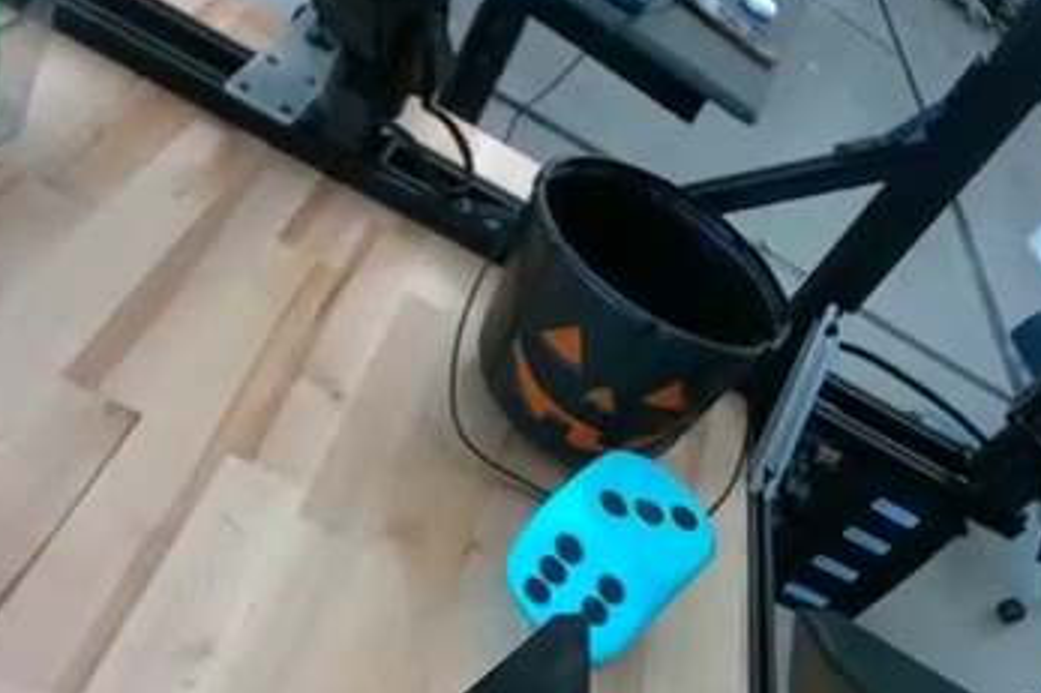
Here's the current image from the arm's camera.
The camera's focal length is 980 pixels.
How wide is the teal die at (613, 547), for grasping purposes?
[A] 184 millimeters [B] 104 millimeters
[B] 104 millimeters
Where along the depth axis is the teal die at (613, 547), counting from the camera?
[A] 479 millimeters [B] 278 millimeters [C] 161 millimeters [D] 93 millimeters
[A] 479 millimeters
